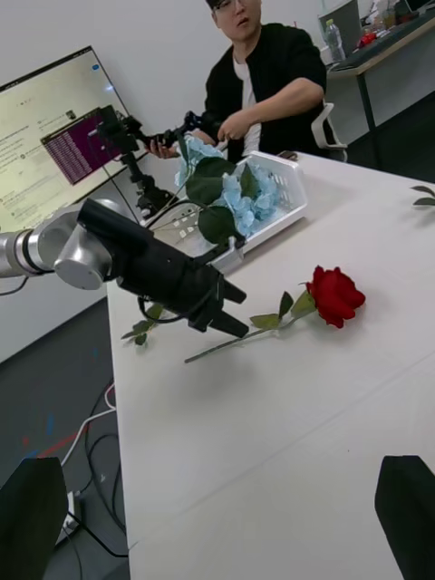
depth to point (127, 140)	1.09m
distance from camera to point (291, 532)	0.36m
camera range to point (352, 414)	0.42m
point (30, 375) depth estimate	2.43m
